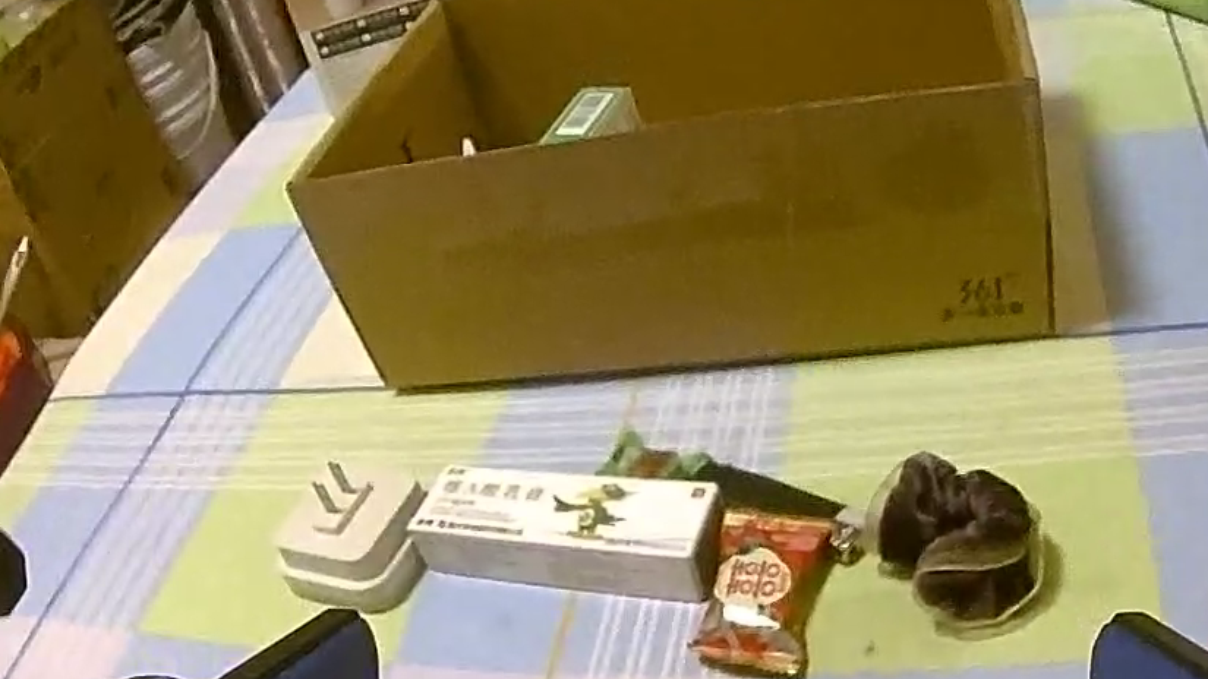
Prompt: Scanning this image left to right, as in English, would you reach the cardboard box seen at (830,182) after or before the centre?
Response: After

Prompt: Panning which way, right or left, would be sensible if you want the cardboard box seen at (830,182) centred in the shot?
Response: Right

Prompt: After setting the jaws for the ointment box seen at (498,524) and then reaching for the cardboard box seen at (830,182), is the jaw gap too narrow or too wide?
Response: Too narrow

